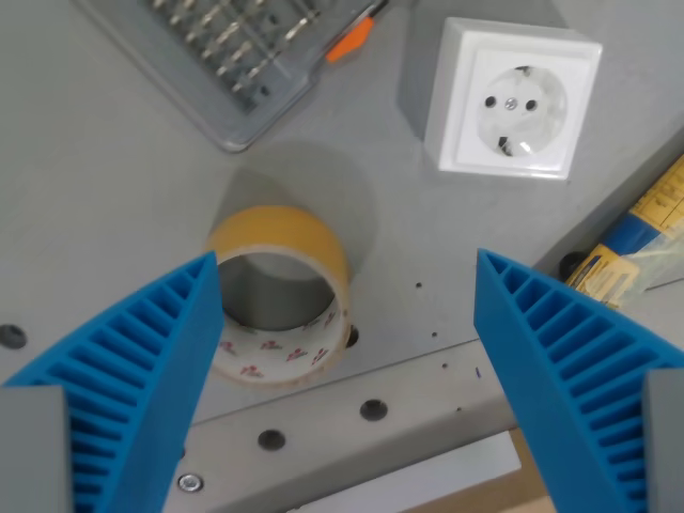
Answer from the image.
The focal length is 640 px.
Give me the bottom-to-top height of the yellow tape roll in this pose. approx. 2.1 in
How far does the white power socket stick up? approx. 2.0 in
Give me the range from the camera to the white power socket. approx. 11.8 in
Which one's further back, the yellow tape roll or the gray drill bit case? the yellow tape roll
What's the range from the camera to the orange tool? approx. 11.8 in
